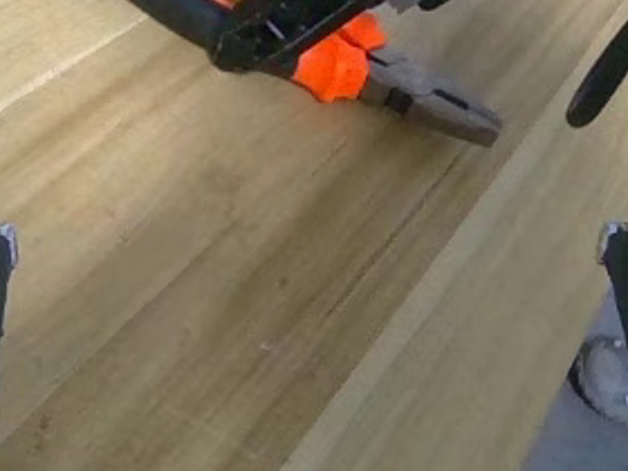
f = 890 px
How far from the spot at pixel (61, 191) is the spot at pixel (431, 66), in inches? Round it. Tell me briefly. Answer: 7 inches or so.
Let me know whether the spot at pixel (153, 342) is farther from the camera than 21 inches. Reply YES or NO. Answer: NO
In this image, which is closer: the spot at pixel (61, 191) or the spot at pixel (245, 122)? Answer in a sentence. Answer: The spot at pixel (61, 191) is the nearer one.
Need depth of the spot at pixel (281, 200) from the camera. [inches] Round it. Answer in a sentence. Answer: It's roughly 11 inches from the lens.
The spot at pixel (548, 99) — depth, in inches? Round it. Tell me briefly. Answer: Approximately 15 inches.
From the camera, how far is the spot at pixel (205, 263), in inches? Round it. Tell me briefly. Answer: Maybe 10 inches.
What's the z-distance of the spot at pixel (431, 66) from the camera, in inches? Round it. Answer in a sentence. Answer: The spot at pixel (431, 66) sits about 14 inches away.
